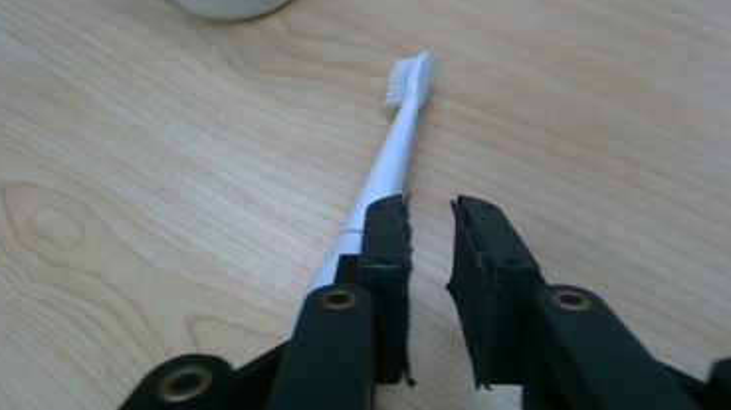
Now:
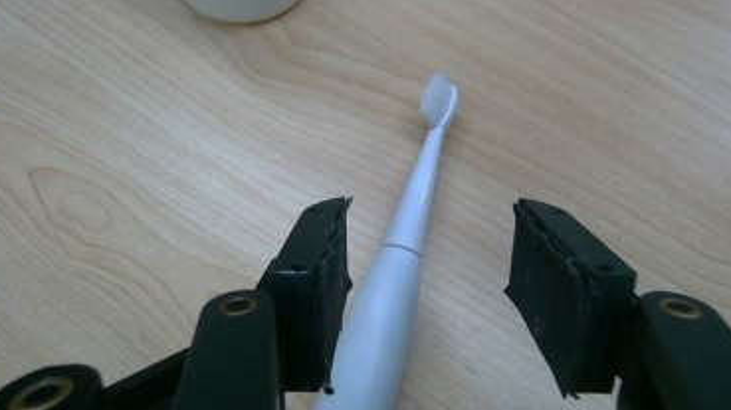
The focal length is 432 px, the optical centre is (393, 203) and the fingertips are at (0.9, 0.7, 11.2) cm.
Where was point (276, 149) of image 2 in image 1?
[272, 147]
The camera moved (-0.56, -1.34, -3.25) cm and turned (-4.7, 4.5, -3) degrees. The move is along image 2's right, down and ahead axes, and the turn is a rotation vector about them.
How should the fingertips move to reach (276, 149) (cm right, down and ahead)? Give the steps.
Same point in image 1: (272, 147)
Lens distortion: small
Without the rotation = (272, 147) rotated by (4.7, -4.5, 3) degrees = (237, 101)
Disparity in y = 101 - 149 = -48 px
Pixels from centre = 101 - 203 = -102 px
Depth = (focal length · move down - pixels from centre · move ahead) / disparity = (432 · (-1.34) - (-102) · (-3.25)) / (-48) = (-578.88 - 331.5) / (-48) = -910.38 / (-48) = 19.0 cm
Right of the camera = (x - centre x) · depth / focal length = (276 - 393) · 19.0 / 432 = -5.1 cm
Down from the camera = (y - centre y) · depth / focal length = (149 - 203) · 19.0 / 432 = -2.4 cm
From the fingertips = (right, down, depth) - fingertips = (-5.1, -2.4, 19.0) - (0.9, 0.7, 11.2) = (-6.0, -3.1, 7.8) cm
Between the fingers? no
